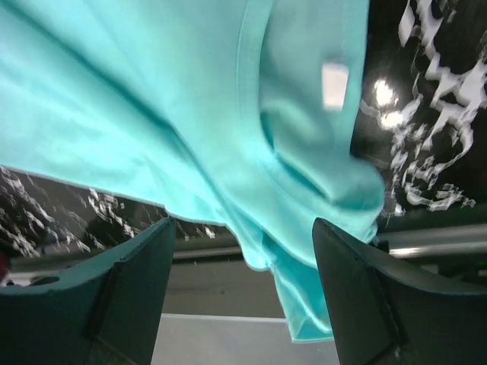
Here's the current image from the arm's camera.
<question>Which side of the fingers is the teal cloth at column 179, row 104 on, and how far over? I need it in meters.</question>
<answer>left: 0.04</answer>
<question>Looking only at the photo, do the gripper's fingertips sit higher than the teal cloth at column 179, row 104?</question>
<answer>no</answer>
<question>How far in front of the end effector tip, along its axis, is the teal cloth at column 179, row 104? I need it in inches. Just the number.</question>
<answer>4</answer>
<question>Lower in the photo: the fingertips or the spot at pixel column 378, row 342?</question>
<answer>the spot at pixel column 378, row 342</answer>
